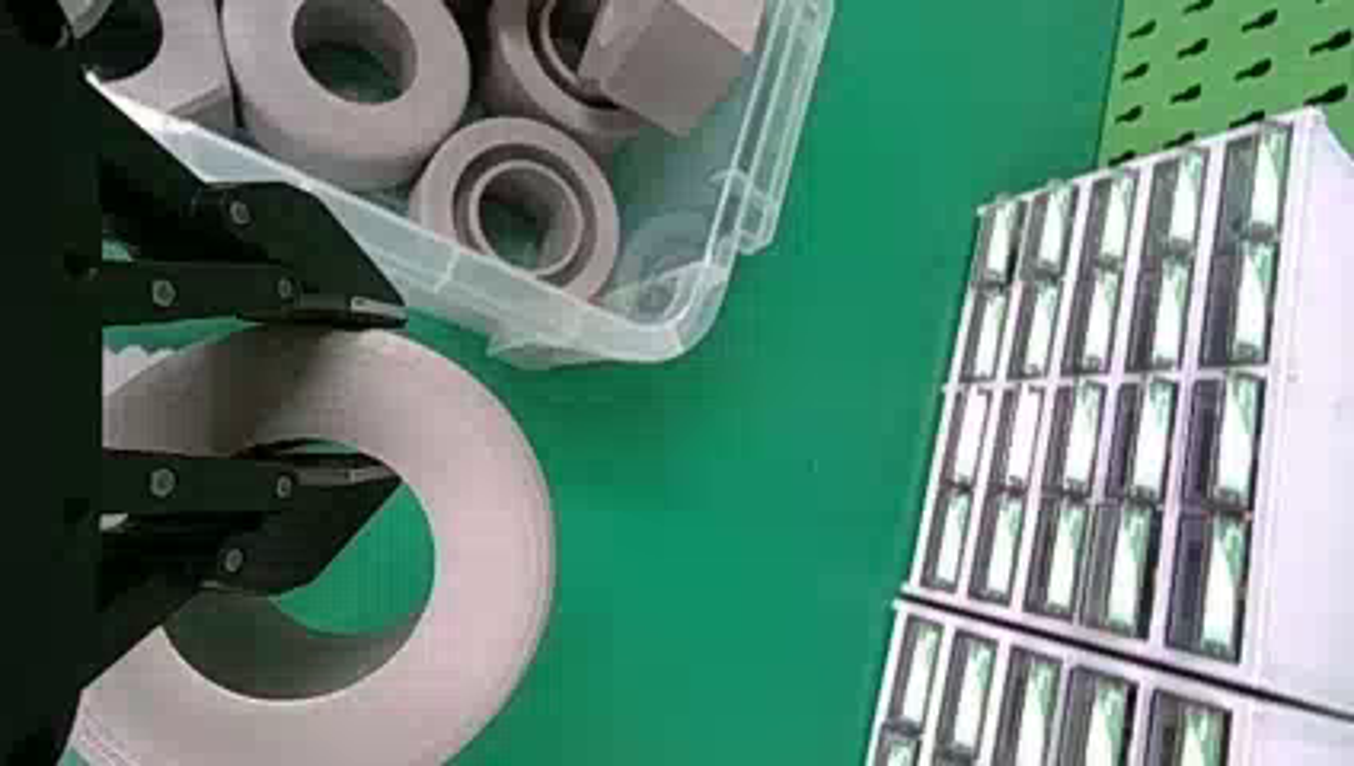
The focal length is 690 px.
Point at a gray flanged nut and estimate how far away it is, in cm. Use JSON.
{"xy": [365, 145], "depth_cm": 29.6}
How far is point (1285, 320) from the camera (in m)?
0.375
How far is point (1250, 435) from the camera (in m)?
0.364
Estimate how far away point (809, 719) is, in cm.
47.4
